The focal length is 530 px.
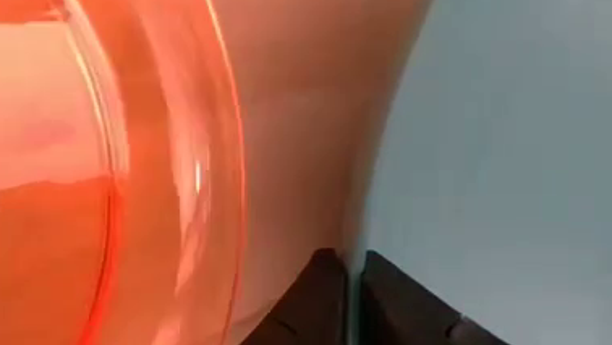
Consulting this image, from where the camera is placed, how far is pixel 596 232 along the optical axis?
0.144 metres

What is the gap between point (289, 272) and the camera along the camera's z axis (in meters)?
0.120

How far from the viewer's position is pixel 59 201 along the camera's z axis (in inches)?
3.53

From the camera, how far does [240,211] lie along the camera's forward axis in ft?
0.366

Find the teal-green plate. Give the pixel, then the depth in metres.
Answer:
(601, 128), 0.136 metres

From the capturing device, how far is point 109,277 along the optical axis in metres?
0.096

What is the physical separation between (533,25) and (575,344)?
0.092 metres

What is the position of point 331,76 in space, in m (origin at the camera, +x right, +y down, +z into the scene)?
(0.006, -0.022, 0.124)

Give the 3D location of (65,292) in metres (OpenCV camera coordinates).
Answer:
(-0.042, 0.021, 0.091)

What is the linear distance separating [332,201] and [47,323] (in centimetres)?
6.6

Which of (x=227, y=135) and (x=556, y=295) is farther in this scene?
(x=556, y=295)

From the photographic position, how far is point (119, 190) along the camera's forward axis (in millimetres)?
96

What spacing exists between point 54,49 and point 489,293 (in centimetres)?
11.1

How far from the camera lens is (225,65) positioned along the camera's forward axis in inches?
4.17

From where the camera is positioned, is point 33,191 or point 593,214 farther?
point 593,214

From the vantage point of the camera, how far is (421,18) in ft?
0.348

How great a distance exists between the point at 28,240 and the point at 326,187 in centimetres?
6.4

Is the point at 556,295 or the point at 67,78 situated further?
the point at 556,295
